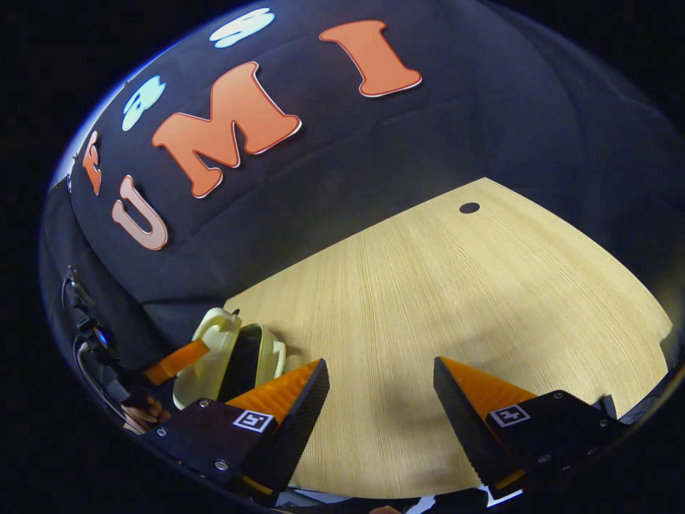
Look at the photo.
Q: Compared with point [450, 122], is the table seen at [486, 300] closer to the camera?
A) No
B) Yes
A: B
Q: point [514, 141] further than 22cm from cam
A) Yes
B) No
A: A
